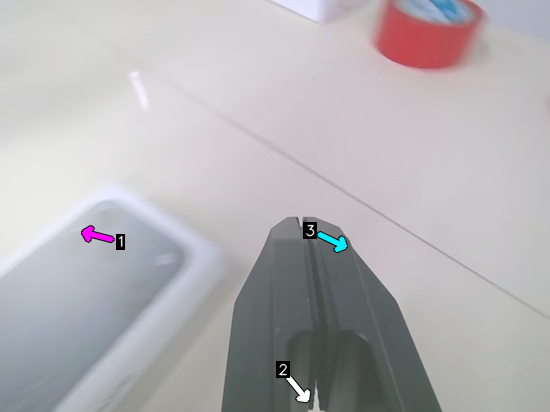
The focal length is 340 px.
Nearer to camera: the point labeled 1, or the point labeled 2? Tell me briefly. The point labeled 2 sits closer.
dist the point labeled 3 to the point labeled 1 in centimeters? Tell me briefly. Roughly 15.6 centimetres in a straight line.
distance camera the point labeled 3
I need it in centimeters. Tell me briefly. About 7.5 centimetres.
